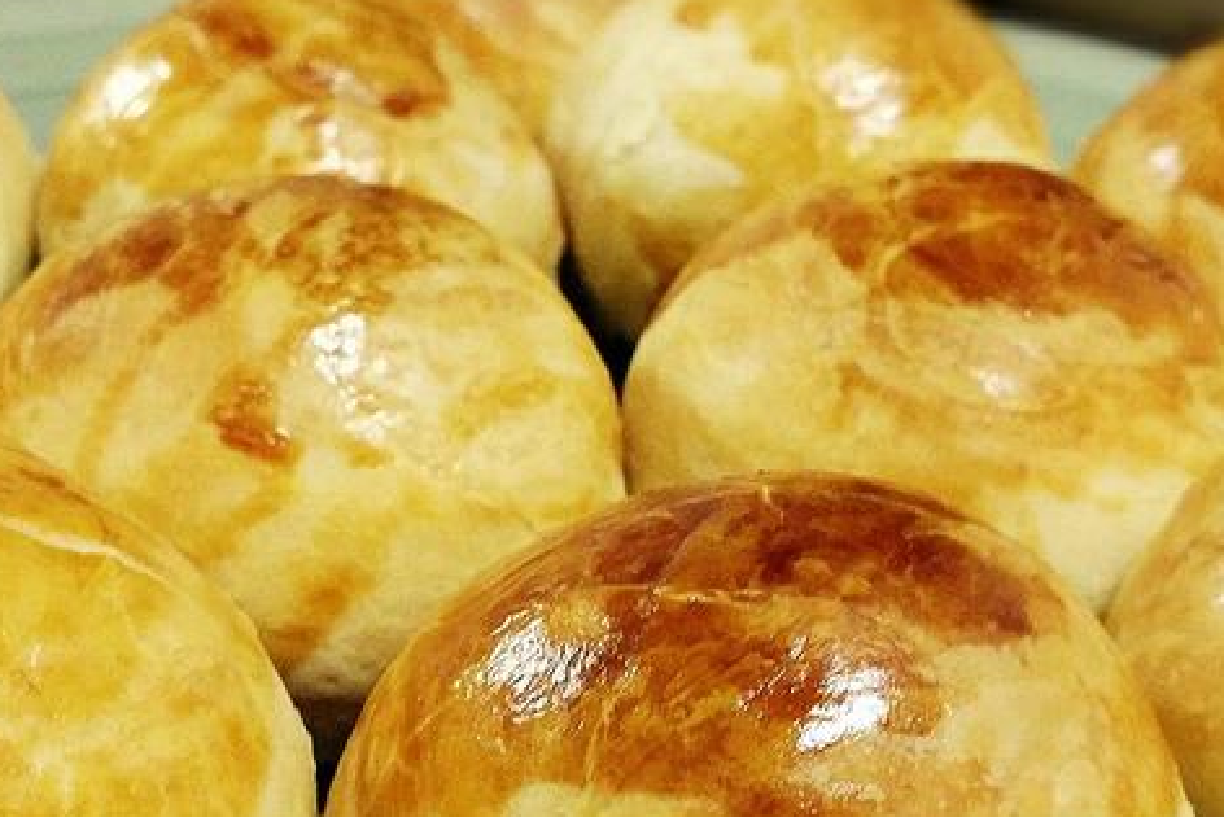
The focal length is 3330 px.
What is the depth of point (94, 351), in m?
0.261
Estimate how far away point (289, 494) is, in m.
0.254
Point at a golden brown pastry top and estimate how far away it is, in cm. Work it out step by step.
Pixel: (758, 753)
Endpoints: (353, 794), (1144, 711)
Span in pixels = √((1144 − 353)² + (794 − 711)²) = 795 px
True span ≈ 5.1 cm
Distance = focal length × true span ÷ span in pixels = 3330 × 5.1 ÷ 795 = 21.4 cm
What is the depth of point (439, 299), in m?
0.263
